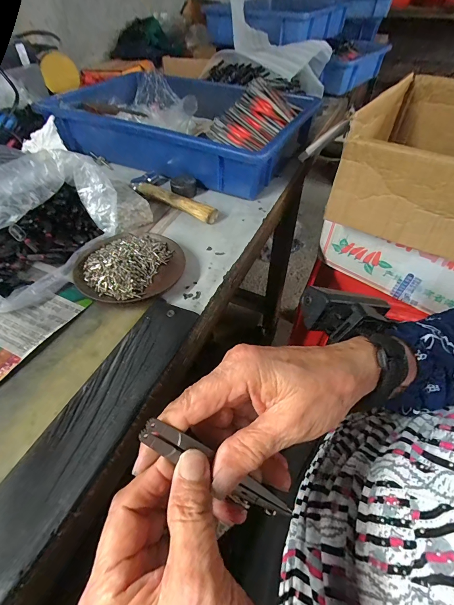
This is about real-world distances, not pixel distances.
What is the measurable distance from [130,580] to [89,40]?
1.057m

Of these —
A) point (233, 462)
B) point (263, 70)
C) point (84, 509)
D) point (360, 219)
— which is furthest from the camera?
point (263, 70)

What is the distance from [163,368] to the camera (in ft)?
0.874

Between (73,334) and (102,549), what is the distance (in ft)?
0.635

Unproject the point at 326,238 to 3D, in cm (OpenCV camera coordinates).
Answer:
(17.2, -11.2, 54.5)

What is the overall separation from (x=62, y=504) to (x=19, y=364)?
0.416ft

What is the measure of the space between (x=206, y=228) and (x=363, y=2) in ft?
5.042

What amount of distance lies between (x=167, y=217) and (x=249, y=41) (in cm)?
49.2

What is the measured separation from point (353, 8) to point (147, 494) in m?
1.823

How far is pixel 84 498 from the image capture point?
202mm

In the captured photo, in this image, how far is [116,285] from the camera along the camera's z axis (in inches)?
12.39

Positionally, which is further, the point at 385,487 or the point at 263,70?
the point at 263,70

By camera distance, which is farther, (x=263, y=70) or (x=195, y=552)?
(x=263, y=70)

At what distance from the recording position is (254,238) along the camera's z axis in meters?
0.412

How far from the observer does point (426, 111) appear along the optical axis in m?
0.546

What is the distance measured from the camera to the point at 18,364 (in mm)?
268

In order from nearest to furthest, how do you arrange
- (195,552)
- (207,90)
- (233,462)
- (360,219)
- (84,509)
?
(195,552) < (233,462) < (84,509) < (360,219) < (207,90)

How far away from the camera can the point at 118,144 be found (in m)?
0.512

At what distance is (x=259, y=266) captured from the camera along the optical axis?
1.350 meters

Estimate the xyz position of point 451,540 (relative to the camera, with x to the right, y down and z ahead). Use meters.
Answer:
(0.116, 0.124, 0.164)

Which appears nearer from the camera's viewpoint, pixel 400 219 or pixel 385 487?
pixel 385 487

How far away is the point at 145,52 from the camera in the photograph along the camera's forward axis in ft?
2.701

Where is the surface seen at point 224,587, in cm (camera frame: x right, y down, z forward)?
(-0.1, 12.0, 13.3)
